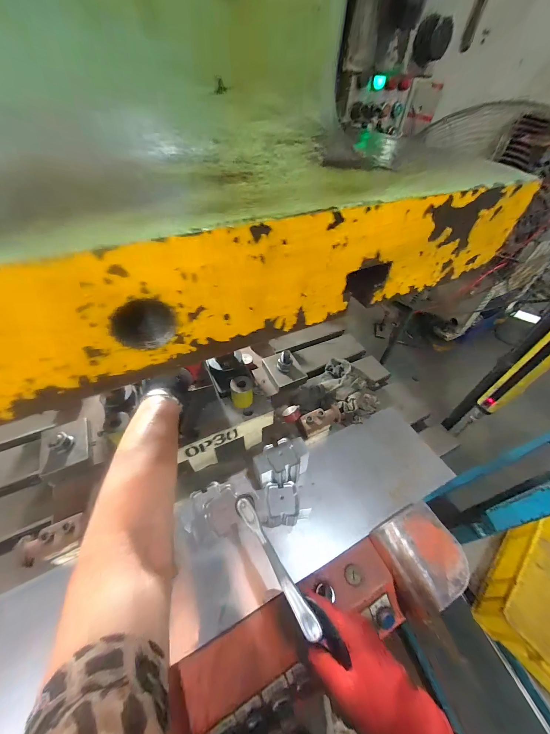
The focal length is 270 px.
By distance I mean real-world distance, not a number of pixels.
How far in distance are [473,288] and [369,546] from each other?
1959 mm

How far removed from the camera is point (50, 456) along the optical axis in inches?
19.61

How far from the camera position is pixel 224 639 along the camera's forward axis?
1.294 ft

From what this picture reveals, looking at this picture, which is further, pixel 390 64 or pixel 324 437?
pixel 324 437

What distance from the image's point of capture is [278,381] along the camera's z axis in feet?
2.110

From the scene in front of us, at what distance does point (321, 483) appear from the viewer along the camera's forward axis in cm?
55.2

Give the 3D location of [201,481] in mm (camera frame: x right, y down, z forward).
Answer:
(-159, 247, 574)

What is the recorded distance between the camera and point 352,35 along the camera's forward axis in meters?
0.317

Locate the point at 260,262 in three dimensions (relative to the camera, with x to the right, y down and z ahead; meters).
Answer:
(-0.008, -0.056, 0.143)

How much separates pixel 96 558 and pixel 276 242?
26.6cm

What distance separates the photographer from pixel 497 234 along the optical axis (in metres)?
0.228

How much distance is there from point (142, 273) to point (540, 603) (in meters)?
1.027

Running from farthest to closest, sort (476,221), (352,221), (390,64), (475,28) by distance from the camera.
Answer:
(475,28), (390,64), (476,221), (352,221)

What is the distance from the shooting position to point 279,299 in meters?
0.168

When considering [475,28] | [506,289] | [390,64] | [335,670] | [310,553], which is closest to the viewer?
[335,670]

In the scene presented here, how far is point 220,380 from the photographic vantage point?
53.0 cm

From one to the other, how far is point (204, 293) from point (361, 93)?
785 mm

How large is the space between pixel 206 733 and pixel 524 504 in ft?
1.973

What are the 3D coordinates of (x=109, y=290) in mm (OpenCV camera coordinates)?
(-74, -34, 119)

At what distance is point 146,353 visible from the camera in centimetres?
15.0

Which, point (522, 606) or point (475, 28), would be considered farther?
point (475, 28)

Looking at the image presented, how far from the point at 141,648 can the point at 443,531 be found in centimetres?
49.4

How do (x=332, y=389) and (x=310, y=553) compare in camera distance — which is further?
(x=332, y=389)
